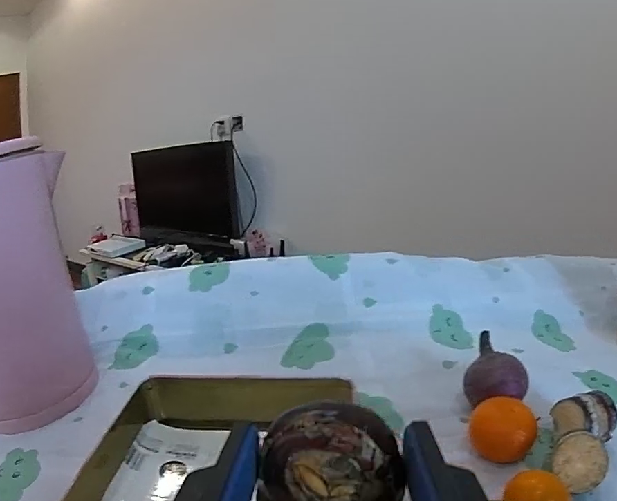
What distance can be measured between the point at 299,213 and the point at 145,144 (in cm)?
115.0

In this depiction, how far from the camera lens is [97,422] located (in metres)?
0.285

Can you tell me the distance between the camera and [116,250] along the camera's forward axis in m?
2.084

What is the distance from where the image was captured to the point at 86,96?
2.605m

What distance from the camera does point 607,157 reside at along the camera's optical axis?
104.3 cm

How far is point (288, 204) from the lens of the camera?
70.27 inches

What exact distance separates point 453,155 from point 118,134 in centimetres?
204.4

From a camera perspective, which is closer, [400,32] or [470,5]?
[470,5]

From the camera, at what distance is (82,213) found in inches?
115.42

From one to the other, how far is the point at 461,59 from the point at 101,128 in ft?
7.543

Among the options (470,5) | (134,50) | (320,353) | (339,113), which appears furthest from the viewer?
(134,50)

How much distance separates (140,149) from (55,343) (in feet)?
7.465

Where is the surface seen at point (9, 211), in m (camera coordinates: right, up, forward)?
(-0.224, 0.040, 0.261)

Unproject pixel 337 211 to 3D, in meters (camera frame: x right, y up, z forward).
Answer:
(0.111, 0.153, 1.656)

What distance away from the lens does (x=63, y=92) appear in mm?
2823

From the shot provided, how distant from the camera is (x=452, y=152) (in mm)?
1346

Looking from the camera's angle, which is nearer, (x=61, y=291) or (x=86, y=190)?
(x=61, y=291)
